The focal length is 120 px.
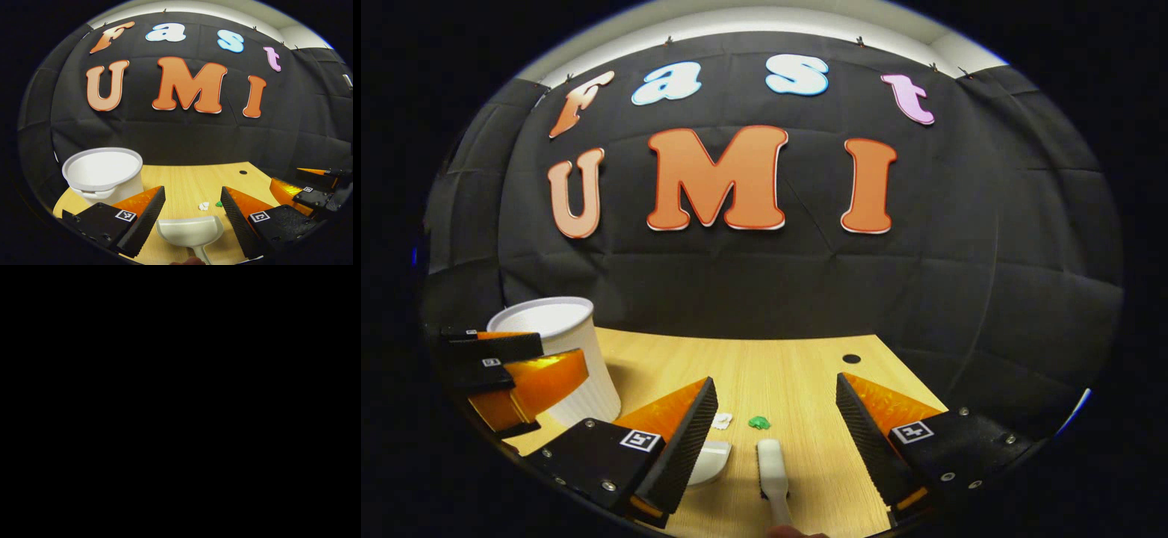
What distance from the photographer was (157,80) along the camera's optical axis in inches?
18.32

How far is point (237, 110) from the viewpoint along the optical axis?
519 mm

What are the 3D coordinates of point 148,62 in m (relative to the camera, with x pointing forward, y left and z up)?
(0.435, 0.142, 0.357)

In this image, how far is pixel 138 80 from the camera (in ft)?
1.514

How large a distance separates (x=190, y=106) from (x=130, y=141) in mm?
348

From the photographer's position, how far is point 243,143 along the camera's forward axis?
1.946ft

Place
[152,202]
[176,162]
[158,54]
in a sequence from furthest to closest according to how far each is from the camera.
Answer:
1. [176,162]
2. [158,54]
3. [152,202]

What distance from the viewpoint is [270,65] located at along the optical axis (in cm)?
45.7

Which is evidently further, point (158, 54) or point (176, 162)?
point (176, 162)

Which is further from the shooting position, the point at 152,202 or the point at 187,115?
the point at 187,115

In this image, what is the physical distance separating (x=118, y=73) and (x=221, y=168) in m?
0.763

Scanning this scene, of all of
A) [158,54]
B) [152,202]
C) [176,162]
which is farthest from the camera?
[176,162]

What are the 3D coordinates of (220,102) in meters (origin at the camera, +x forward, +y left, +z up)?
(0.504, -0.203, 0.163)

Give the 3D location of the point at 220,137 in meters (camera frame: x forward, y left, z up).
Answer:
(0.569, -0.228, -0.029)

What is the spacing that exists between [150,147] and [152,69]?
42.1cm

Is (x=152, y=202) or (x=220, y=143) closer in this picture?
(x=152, y=202)

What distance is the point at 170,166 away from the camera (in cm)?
60.3

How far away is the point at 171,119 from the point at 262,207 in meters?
0.495

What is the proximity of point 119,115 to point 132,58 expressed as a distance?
317 mm

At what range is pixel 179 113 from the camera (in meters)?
0.518

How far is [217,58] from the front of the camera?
17.27 inches

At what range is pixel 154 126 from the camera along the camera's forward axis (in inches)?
21.05

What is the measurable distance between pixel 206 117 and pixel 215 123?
2.15 inches
